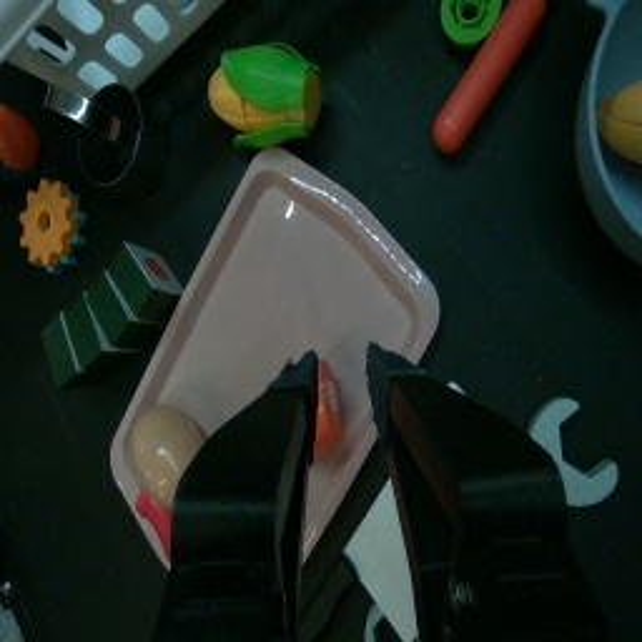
Based on this photo, what's the distance between the spot at pixel x=470, y=209 and the pink tray at x=377, y=274? A rough figure will do.
Answer:
64 mm
Based on this photo, what's the distance between the spot at pixel x=289, y=236 and the spot at pixel x=515, y=415? A rough figure will do.
Answer:
167 mm
Based on this photo, what's the distance between the spot at pixel x=231, y=620 and the spot at pixel x=455, y=242? A rough figure will do.
Answer:
215 mm
Based on this photo, what's the distance between the spot at pixel x=194, y=470 and the spot at pixel x=242, y=540? A rough figure will do.
Answer:
15 mm
Does the spot at pixel x=194, y=470 or the spot at pixel x=515, y=415 sit farther from the camera?
Answer:
The spot at pixel x=515, y=415
what depth is the pink tray at x=377, y=274 at
A rough figure will do.
Answer:
256 mm
Estimate the distance between the camera and the spot at pixel x=455, y=242. A rough figure will do.
Answer:
243 mm
how about the spot at pixel x=470, y=209, is it farther than 300 mm from the camera
Answer:
No
